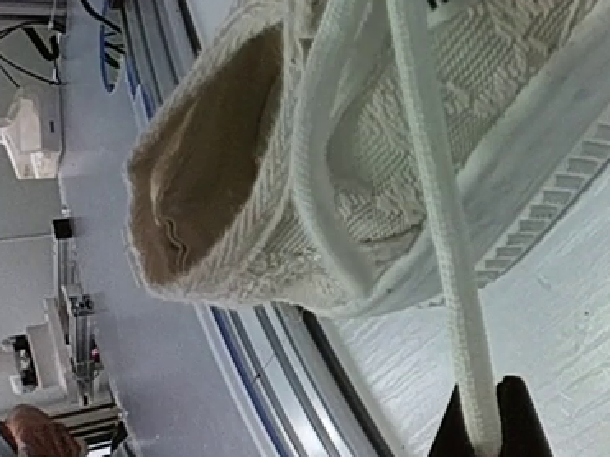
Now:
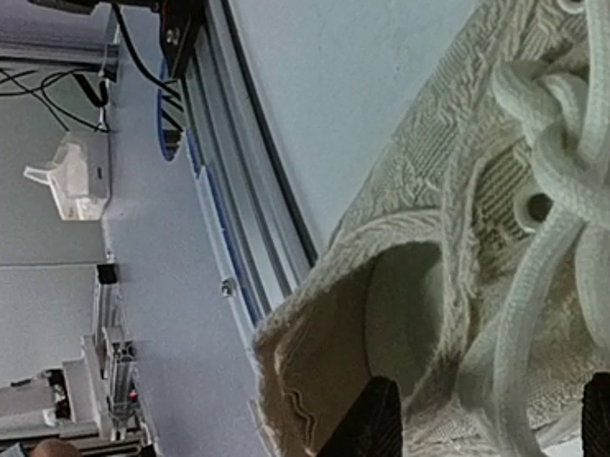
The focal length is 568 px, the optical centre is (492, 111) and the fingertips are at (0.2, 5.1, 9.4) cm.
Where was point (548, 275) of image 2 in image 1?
[357, 1]
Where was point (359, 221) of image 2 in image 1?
[227, 23]
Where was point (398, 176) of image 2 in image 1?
out of view
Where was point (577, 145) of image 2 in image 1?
out of view
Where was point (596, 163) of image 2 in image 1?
out of view
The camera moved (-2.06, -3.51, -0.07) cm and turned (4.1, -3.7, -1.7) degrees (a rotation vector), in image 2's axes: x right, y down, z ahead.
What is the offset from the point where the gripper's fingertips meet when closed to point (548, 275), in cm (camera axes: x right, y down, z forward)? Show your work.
Match in image 1: (357, 1)
Lens distortion: small
With the camera's turn undone = (357, 1) rotated by (-4.1, 3.7, 1.7) degrees = (399, 40)
Shift in y = 40 - 275 = -235 px
Pixels from centre = 40 - 111 = -71 px
Depth = (focal length * move down - pixels from centre * move ahead) / shift = (568 * (-3.51) - (-71) * (-0.07)) / (-235) = (-1993.68 - 4.97) / (-235) = -1998.65 / (-235) = 8.5 cm
Right of the camera = (x - centre x) * depth / focal length = (548 - 492) * 8.5 / 568 = 0.8 cm
Down from the camera = (y - centre y) * depth / focal length = (275 - 111) * 8.5 / 568 = 2.5 cm
From the fingertips = (right, down, depth) - fingertips = (0.8, 2.5, 8.5) - (0.2, 5.1, 9.4) = (0.6, -2.6, -0.9) cm
Is that point where the fingertips would close? no
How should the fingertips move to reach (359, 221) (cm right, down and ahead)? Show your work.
Match in image 1: (227, 23)
Lens distortion: noticeable, but triangulation still works here
With the camera's turn undone = (227, 23) rotated by (-4.1, 3.7, 1.7) degrees = (275, 59)
Shift in y = 59 - 221 = -162 px
Pixels from centre = 59 - 111 = -52 px
Depth = (focal length * move down - pixels from centre * move ahead) / shift = (568 * (-3.51) - (-52) * (-0.07)) / (-162) = (-1993.68 - 3.64) / (-162) = -1997.32 / (-162) = 12.3 cm
Right of the camera ~ -3.0 cm
Down from the camera ~ 2.5 cm
From the fingertips = (right, down, depth) - fingertips = (-3.0, 2.5, 12.3) - (0.2, 5.1, 9.4) = (-3.2, -2.6, 2.9) cm
Is that point where the fingertips would close? no
